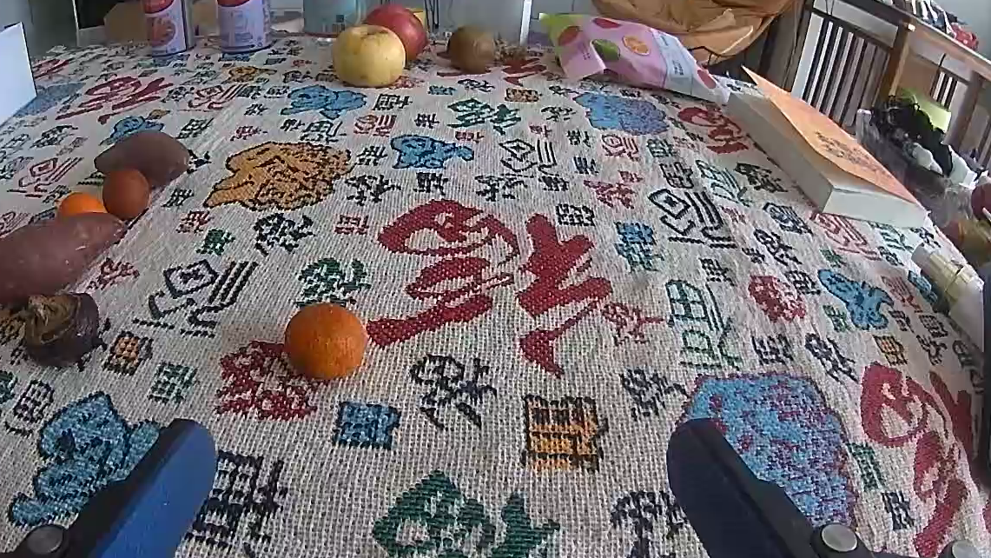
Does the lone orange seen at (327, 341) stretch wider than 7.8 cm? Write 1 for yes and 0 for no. 0
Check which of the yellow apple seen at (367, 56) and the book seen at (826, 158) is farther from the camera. The yellow apple
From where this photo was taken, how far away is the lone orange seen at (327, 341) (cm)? 19.8 cm
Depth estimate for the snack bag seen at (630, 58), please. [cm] 49.5 cm
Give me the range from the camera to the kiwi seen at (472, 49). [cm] 50.3 cm
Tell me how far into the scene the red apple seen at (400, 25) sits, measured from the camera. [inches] 19.3 in
